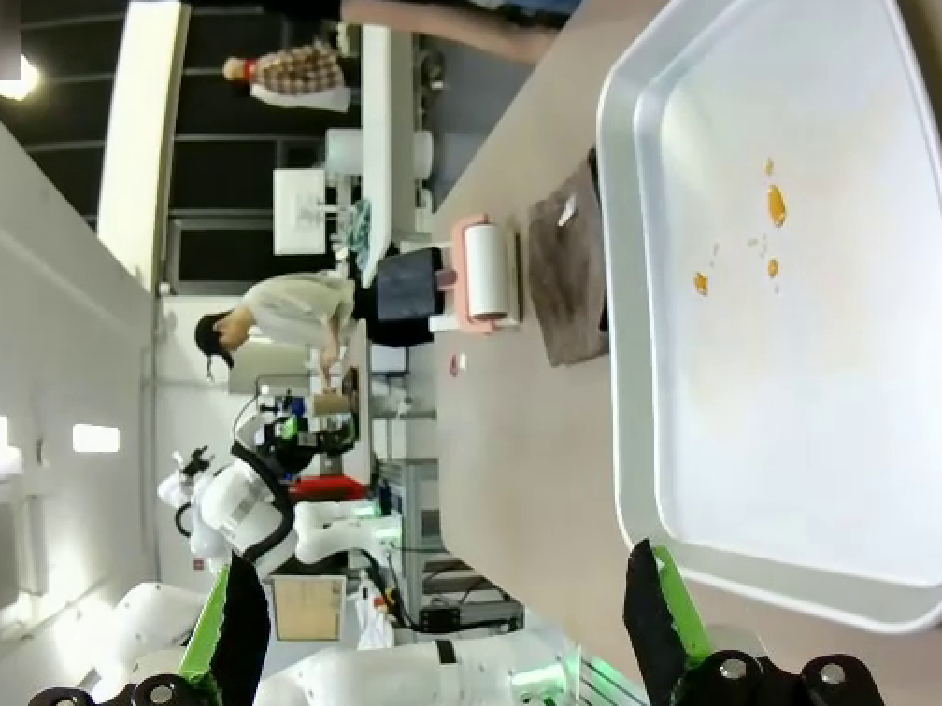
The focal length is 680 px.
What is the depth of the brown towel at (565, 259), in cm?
63.7
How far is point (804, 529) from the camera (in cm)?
30.9
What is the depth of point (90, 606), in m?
3.845
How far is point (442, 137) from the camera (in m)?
4.388
